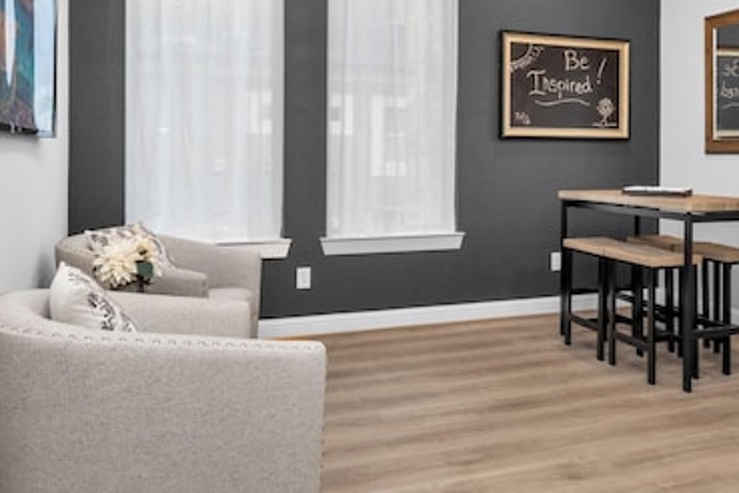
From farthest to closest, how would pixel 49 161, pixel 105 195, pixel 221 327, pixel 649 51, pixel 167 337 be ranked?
1. pixel 649 51
2. pixel 105 195
3. pixel 49 161
4. pixel 221 327
5. pixel 167 337

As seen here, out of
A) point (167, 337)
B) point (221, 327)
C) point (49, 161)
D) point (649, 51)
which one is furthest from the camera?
point (649, 51)

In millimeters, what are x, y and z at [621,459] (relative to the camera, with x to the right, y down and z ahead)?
(885, 746, 2635)

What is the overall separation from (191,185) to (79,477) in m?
2.78

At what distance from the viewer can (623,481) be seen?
2.46m

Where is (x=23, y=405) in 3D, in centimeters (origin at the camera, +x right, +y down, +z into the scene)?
(-69, 32, 168)

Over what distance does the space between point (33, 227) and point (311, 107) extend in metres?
1.75

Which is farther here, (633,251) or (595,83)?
(595,83)

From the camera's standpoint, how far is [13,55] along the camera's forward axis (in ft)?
8.00

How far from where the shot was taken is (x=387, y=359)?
4.00 m

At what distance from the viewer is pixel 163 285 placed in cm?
316

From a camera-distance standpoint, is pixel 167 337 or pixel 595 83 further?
pixel 595 83

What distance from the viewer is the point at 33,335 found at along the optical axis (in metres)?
1.67

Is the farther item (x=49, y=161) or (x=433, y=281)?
(x=433, y=281)

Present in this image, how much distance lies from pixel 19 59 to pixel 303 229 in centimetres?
215

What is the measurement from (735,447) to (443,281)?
233 cm

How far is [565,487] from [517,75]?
118 inches

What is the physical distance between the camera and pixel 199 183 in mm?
4331

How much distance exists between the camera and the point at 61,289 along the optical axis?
211cm

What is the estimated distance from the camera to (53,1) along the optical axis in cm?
326

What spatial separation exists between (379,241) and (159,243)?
1455 mm

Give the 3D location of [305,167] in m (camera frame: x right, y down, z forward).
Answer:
(-0.36, -0.46, 4.45)

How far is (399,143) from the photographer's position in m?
4.62
